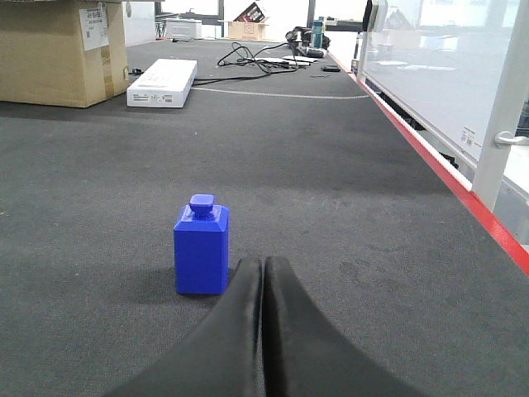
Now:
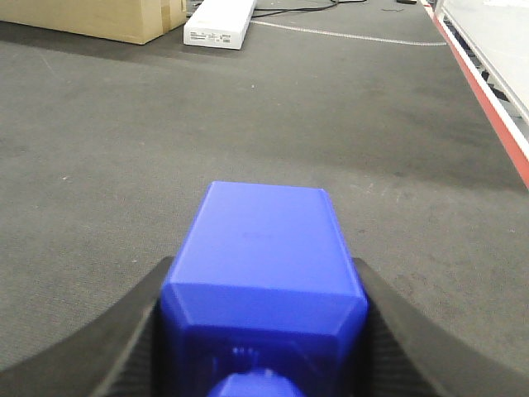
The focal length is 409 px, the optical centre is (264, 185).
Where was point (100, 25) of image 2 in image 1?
[42, 92]
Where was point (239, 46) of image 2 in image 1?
[181, 105]
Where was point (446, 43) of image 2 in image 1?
[369, 96]
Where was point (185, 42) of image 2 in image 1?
[128, 104]
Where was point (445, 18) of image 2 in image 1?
[367, 80]
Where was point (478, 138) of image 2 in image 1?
[404, 159]
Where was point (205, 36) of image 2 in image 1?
[147, 97]
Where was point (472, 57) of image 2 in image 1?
[392, 105]
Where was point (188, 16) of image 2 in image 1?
[131, 83]
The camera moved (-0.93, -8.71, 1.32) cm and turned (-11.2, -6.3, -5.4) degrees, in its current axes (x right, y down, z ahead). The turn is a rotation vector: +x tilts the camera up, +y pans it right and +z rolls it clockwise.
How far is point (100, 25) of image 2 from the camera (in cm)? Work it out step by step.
Match in image 1: (42, 92)
Lens distortion: small
Without the rotation = (42, 92) rotated by (11.2, 6.3, 5.4) degrees = (98, -9)
Shift in y = -9 - 25 = -34 px
Pixels from centre = -9 - 185 = -194 px
Depth = (focal length * move down - pixels from centre * move ahead) / shift = (409 * (-8.71) - (-194) * 1.32) / (-34) = (-3562.39 - (-256.08)) / (-34) = -3306.31 / (-34) = 97.2 cm
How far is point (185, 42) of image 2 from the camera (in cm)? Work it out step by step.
Match in image 1: (128, 104)
Lens distortion: small
Without the rotation = (128, 104) rotated by (11.2, 6.3, 5.4) degrees = (182, 9)
Shift in y = 9 - 42 = -33 px
Pixels from centre = 9 - 185 = -176 px
Depth = (focal length * move down - pixels from centre * move ahead) / shift = (409 * (-8.71) - (-176) * 1.32) / (-33) = (-3562.39 - (-232.32)) / (-33) = -3330.07 / (-33) = 100.9 cm
